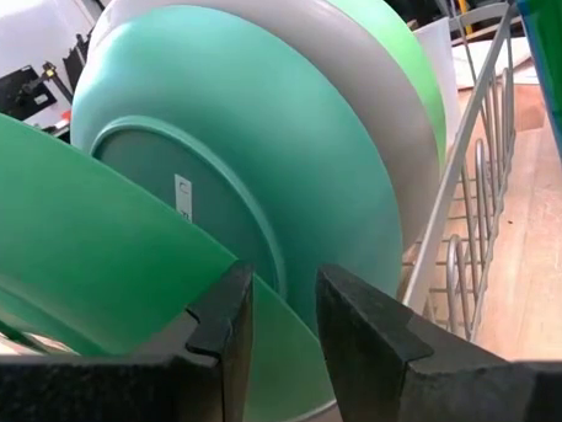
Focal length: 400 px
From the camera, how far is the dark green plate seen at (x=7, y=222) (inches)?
It's roughly 4.3 inches from the lens.

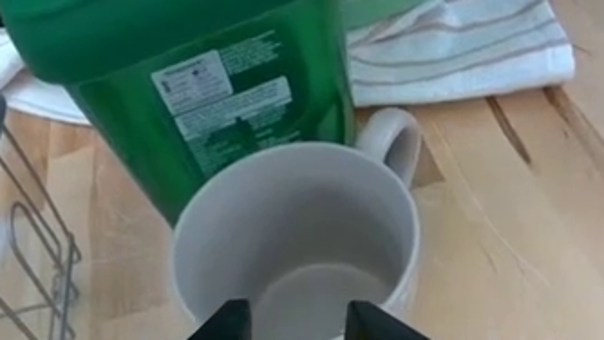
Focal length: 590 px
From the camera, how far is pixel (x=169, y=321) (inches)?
It's roughly 12.9 inches from the lens.

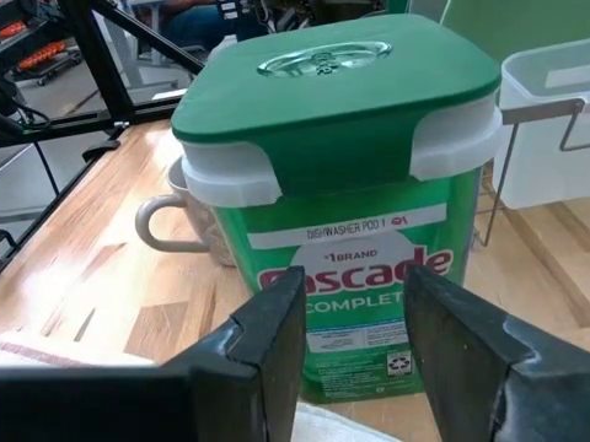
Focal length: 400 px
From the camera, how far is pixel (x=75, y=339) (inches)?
It's roughly 13.3 inches from the lens.

